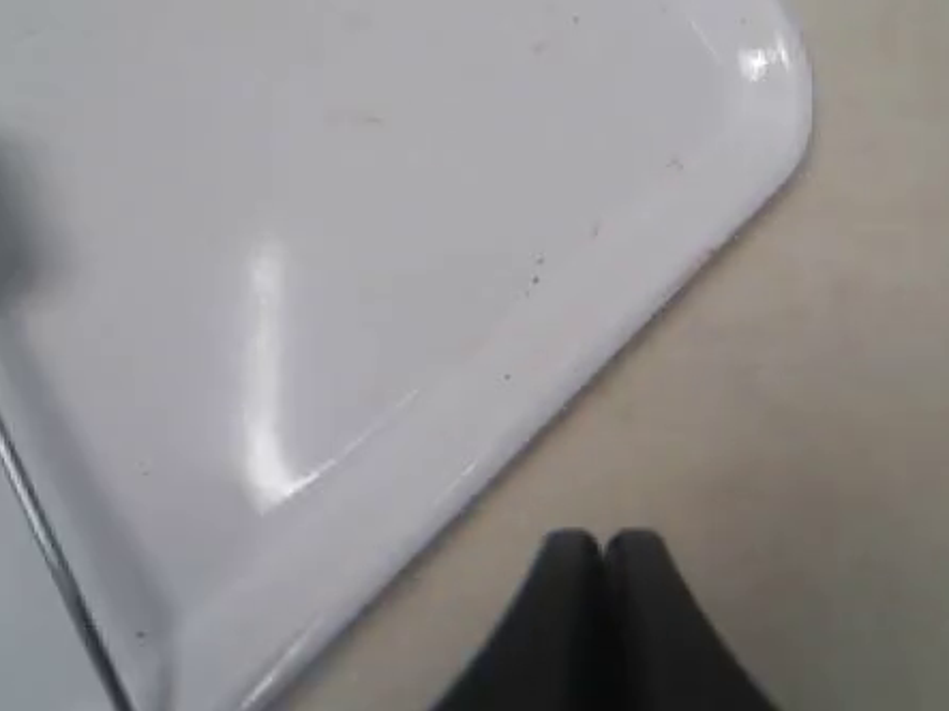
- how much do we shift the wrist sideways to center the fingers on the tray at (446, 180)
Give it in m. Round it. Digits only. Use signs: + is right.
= -0.03
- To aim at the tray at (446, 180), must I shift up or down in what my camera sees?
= up
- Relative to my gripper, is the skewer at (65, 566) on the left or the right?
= left
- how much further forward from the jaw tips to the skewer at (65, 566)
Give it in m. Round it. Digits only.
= 0.04
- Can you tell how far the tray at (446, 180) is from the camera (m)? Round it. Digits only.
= 0.21
